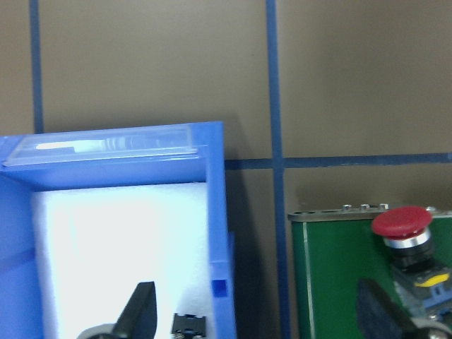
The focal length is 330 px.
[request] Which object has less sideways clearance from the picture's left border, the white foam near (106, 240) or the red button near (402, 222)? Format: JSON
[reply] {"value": "the white foam"}
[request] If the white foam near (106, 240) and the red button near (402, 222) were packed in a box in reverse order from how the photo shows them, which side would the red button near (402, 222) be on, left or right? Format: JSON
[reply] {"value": "left"}
